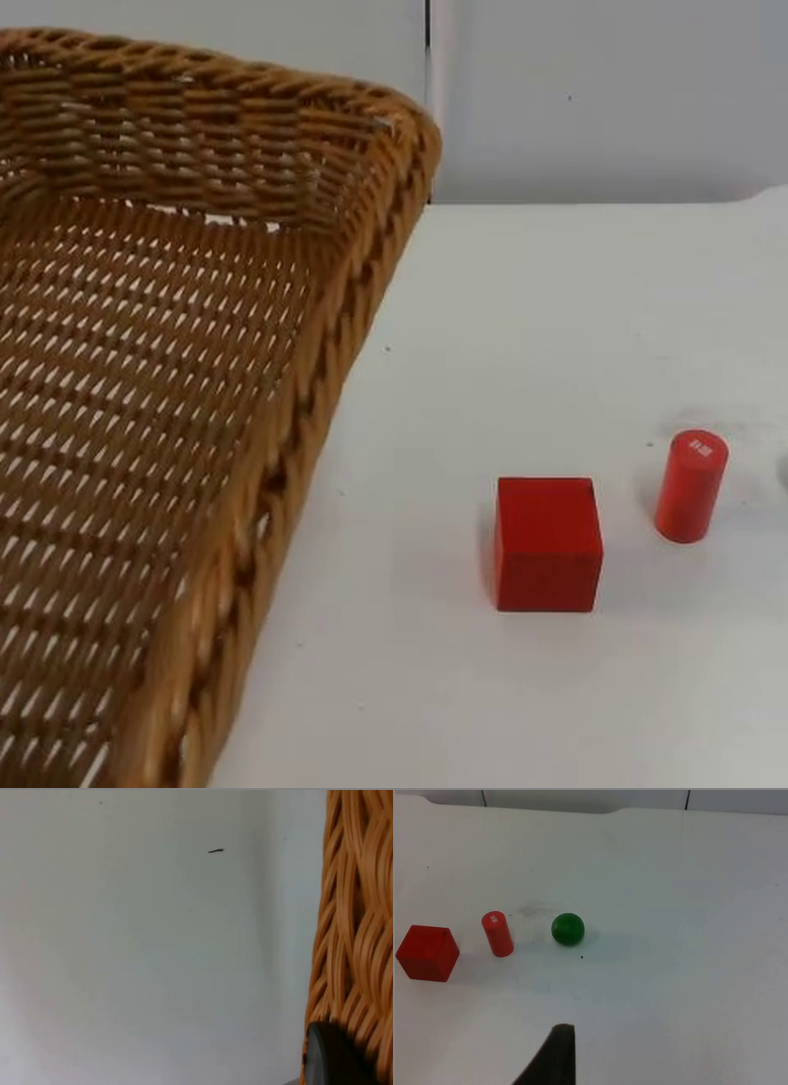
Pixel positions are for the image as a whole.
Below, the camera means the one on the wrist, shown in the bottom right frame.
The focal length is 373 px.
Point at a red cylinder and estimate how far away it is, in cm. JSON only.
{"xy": [497, 933], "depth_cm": 46.6}
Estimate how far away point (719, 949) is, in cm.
50.2
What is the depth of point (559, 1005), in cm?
45.1
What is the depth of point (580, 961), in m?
0.493
